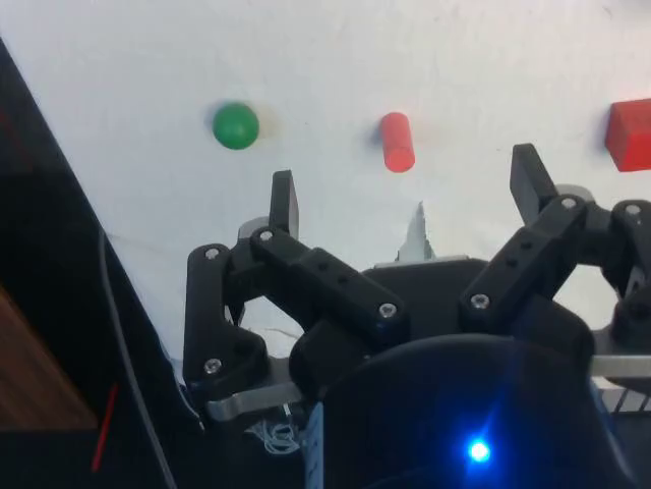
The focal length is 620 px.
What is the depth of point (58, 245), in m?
1.589
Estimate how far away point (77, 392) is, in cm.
109.6
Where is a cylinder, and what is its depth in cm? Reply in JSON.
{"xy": [397, 141], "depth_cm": 57.8}
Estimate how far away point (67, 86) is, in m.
0.598
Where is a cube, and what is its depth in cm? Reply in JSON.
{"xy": [631, 134], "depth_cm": 57.0}
